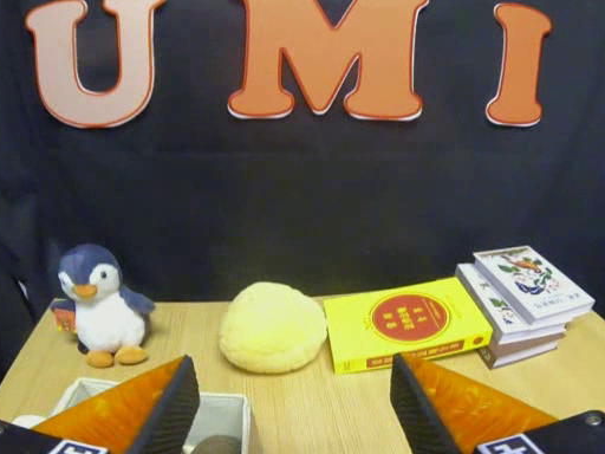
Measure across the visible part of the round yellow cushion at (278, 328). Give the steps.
Actual span ≈ 15.7 cm
Edges: (221, 328), (325, 328)
Span in pixels = 325 − 221 = 104 px
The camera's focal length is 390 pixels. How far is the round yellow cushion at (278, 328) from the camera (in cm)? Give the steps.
Distance = focal length × actual span / span in pixels = 390 × 15.7 / 104 = 58.9 cm
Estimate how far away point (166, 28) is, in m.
0.626
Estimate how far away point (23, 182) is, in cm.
76.3
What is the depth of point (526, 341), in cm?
54.2
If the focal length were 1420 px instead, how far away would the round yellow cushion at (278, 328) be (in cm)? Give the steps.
Distance = focal length × actual span / span in pixels = 1420 × 15.7 / 104 = 214.4 cm
